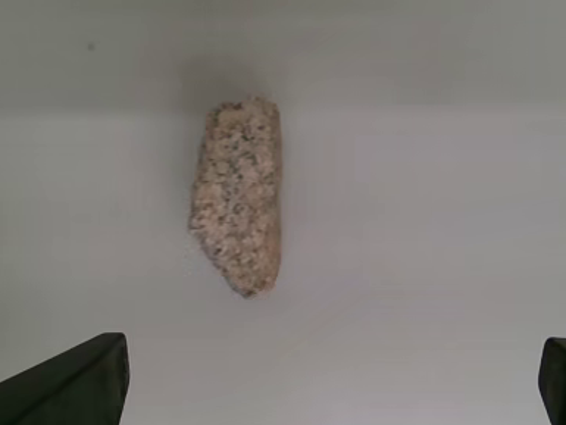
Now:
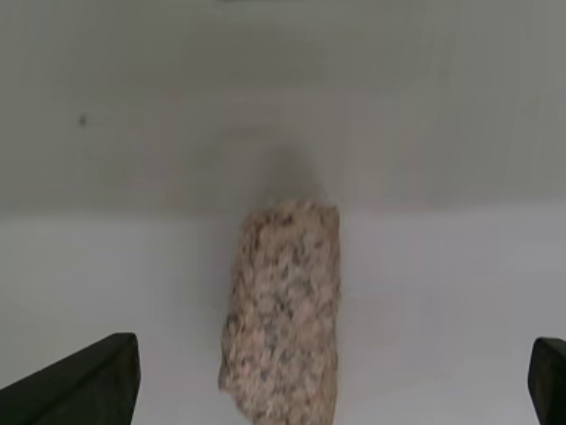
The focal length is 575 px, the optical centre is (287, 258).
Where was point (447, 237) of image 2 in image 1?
[377, 145]
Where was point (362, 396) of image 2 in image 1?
[311, 264]
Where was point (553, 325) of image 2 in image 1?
[456, 215]
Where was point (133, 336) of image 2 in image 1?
on the gripper
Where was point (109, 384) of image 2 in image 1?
on the gripper
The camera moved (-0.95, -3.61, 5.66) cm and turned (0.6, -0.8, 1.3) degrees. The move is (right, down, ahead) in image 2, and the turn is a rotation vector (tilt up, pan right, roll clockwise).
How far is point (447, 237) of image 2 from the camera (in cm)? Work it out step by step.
Match in image 1: (377, 145)
Lens distortion: small
With the camera's turn undone = (377, 145) rotated by (-0.6, 0.8, -1.3) degrees = (383, 149)
Disparity in y = 149 − 237 = -88 px
Pixels from centre = 149 − 258 = -109 px
Depth = (focal length × move down − pixels from centre × move ahead) / disparity = (575 × (-3.61) − (-109) × 5.66) / (-88) = (-2075.75 − (-616.94)) / (-88) = -1458.81 / (-88) = 16.6 cm
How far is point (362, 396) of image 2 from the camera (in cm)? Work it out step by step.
Match in image 1: (311, 264)
Lens distortion: small
With the camera's turn undone = (311, 264) rotated by (-0.6, 0.8, -1.3) degrees = (319, 269)
Disparity in y = 269 − 396 = -127 px
Pixels from centre = 269 − 258 = 11 px
Depth = (focal length × move down − pixels from centre × move ahead) / disparity = (575 × (-3.61) − 11 × 5.66) / (-127) = (-2075.75 − 62.26) / (-127) = -2138.01 / (-127) = 16.8 cm
